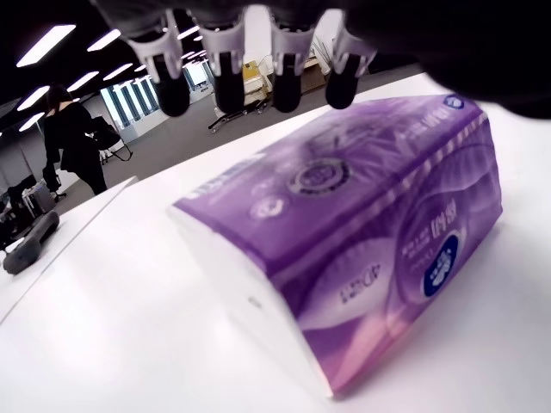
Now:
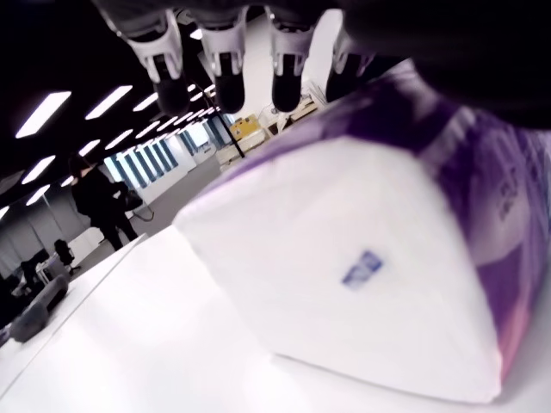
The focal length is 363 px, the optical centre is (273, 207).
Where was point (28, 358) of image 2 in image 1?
[22, 291]
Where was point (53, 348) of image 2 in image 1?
[47, 283]
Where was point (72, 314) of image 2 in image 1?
[64, 251]
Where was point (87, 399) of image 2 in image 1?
[81, 330]
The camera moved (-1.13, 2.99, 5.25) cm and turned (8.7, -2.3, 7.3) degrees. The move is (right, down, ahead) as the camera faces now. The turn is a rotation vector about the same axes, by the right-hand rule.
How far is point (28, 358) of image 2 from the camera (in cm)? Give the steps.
Same point in image 1: (22, 291)
Lens distortion: too large to triangulate
Estimated depth ≈ 31.8 cm
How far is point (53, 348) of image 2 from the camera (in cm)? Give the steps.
Same point in image 1: (47, 283)
Lens distortion: too large to triangulate
Estimated depth ≈ 30.1 cm
